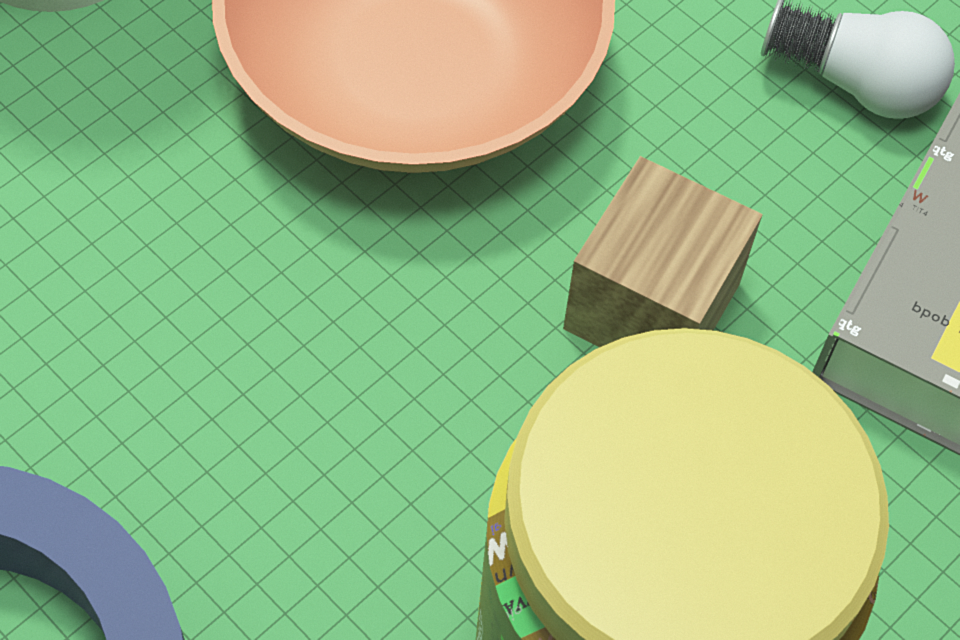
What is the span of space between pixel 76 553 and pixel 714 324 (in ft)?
0.521

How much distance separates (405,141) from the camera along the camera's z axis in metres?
0.442

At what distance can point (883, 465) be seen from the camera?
0.407 metres

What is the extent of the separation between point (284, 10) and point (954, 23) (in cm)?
18.1

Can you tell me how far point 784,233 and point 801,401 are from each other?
140 mm

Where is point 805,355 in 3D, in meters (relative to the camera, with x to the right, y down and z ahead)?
(0.079, 0.009, 0.421)

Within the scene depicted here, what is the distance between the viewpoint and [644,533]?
0.291 m

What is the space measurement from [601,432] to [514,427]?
0.110 m

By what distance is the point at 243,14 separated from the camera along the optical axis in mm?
441

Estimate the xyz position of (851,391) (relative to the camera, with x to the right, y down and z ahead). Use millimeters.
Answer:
(89, 17, 416)

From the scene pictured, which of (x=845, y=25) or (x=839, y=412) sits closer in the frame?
(x=839, y=412)

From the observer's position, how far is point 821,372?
415mm

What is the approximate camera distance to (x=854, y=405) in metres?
0.415

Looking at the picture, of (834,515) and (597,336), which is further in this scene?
(597,336)

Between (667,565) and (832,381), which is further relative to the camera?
(832,381)

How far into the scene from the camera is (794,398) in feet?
1.000

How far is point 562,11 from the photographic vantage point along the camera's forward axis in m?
0.453
